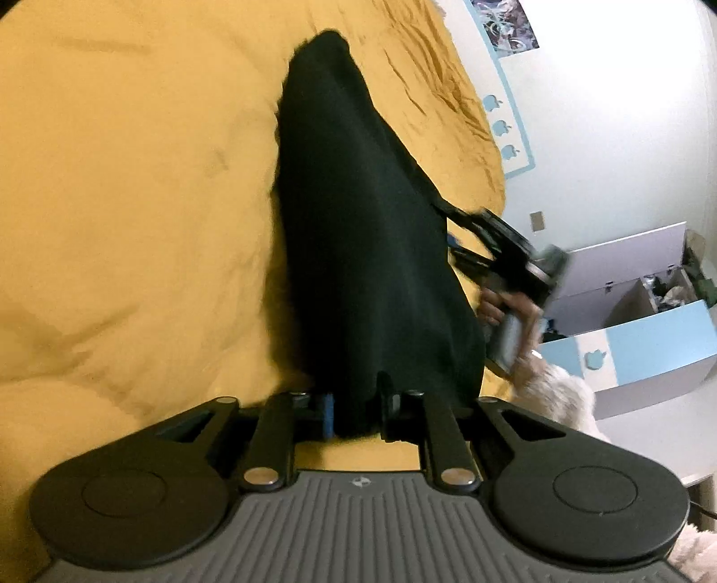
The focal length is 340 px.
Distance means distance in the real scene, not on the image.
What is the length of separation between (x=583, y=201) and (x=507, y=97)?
94.7 cm

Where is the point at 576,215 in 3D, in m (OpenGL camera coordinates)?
(1.590, 0.620, -2.024)

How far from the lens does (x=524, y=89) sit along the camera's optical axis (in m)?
1.537

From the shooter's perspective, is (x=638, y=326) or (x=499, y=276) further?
(x=638, y=326)

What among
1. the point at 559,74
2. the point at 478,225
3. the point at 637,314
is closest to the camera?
the point at 478,225

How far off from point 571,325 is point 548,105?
1650 millimetres

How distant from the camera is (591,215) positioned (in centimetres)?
197.8

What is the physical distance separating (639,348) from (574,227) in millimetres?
1039

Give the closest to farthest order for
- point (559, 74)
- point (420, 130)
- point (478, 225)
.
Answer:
point (478, 225) < point (420, 130) < point (559, 74)

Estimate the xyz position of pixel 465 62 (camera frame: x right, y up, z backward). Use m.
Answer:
(0.602, 1.339, -1.478)

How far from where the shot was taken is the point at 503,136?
1.757 m

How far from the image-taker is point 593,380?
1.582m

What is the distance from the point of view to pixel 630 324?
159.1cm

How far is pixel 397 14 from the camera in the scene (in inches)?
38.74

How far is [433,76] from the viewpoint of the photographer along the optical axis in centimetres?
123.1

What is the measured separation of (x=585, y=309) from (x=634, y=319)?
0.459 m

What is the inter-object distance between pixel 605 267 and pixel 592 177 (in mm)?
628

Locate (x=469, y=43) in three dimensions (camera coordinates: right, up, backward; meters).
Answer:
(0.620, 1.432, -1.392)

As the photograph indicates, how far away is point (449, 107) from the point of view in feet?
4.503

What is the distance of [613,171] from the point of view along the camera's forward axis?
169.7 centimetres

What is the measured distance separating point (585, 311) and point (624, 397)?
30.88 inches

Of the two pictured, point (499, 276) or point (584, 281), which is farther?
point (584, 281)

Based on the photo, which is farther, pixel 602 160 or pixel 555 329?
pixel 555 329
